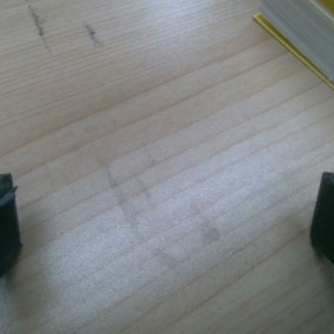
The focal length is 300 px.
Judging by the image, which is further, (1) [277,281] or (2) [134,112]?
(2) [134,112]

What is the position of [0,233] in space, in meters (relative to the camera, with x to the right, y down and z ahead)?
(-0.041, 0.016, 0.070)

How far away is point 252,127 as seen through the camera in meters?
0.119

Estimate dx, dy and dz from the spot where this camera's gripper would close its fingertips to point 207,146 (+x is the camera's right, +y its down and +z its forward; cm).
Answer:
(1.8, -1.4, 0.0)

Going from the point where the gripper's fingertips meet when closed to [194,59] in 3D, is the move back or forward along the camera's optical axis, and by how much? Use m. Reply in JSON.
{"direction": "forward", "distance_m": 0.019}

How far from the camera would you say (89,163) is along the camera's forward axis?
0.105 metres

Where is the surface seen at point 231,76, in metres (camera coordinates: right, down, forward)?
(0.027, -0.038, 0.130)

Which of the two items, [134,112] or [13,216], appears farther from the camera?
[134,112]

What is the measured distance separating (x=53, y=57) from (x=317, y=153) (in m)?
0.113

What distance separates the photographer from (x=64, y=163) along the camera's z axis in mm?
104

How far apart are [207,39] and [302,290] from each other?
10.6cm

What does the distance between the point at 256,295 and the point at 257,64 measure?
3.65 inches

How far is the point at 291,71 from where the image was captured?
13.4cm

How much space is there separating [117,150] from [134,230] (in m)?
0.030

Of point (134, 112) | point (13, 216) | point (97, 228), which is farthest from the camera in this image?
point (134, 112)

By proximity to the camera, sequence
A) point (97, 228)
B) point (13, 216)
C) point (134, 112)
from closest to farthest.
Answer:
point (13, 216) < point (97, 228) < point (134, 112)

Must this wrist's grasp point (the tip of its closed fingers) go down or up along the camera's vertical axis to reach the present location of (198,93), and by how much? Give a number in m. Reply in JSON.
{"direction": "up", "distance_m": 0.036}

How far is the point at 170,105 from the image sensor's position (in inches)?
4.73

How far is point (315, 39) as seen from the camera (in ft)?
0.417

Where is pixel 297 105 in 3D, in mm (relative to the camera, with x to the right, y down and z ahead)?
(51, -25, 126)

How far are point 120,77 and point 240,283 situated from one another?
89 mm

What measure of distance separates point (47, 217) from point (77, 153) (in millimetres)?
25

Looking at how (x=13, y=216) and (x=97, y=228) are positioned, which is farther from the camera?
(x=97, y=228)

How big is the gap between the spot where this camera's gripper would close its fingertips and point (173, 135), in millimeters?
19

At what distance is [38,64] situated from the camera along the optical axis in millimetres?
123

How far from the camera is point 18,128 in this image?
109mm

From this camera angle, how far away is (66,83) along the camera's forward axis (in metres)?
0.120
